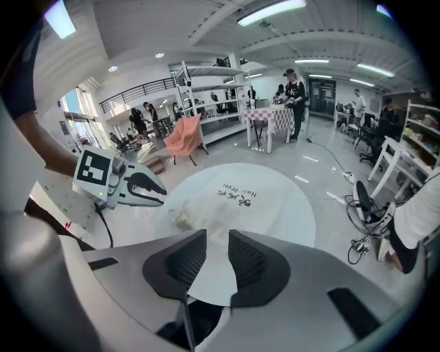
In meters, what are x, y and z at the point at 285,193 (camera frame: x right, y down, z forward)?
(0.212, 0.047, 0.288)

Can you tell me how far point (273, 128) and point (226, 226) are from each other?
5.670 feet

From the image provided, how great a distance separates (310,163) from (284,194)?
1.689 metres

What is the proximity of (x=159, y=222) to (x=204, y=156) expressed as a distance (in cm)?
193.8

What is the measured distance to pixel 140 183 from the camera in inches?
9.19

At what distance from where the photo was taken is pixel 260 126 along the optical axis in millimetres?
1852

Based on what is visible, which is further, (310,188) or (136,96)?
(136,96)

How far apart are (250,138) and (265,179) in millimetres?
1912

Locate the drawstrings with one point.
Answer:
[181, 221]

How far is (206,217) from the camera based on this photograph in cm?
26.3

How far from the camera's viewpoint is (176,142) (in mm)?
1884

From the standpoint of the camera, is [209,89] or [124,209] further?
[209,89]

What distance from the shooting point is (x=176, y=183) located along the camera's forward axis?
61.93 inches

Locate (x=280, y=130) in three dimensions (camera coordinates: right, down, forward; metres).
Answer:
(1.112, -0.844, 1.571)

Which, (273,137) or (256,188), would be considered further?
(273,137)

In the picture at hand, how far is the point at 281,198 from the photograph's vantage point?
274 millimetres

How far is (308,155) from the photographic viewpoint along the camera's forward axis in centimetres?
149.6

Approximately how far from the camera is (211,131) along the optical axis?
302.4 centimetres
